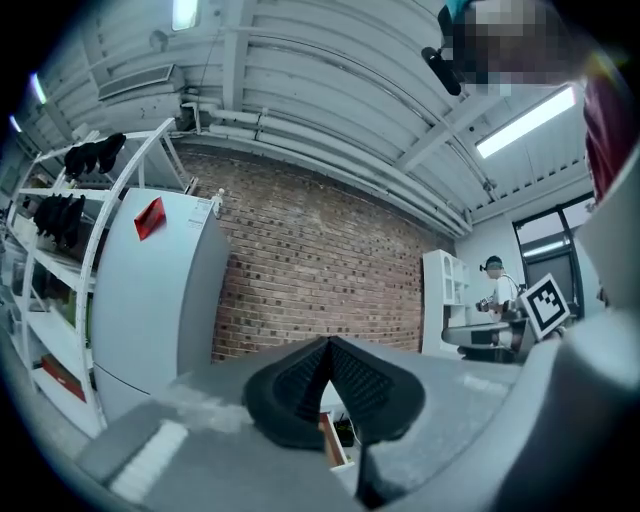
depth of the surface at (383,300)
(Unit: cm) Number only.
139.5

The surface at (237,300) to the surface at (383,300), how far, in cm? Number only.
128.2

What's the depth to the surface at (229,206), in cm? Number only.
109.1

How far off is the surface at (245,191) from whoever took this picture, in cm? Number only.
116.8

What's the camera depth reading for the surface at (366,318), in cm? Number only.
128.5

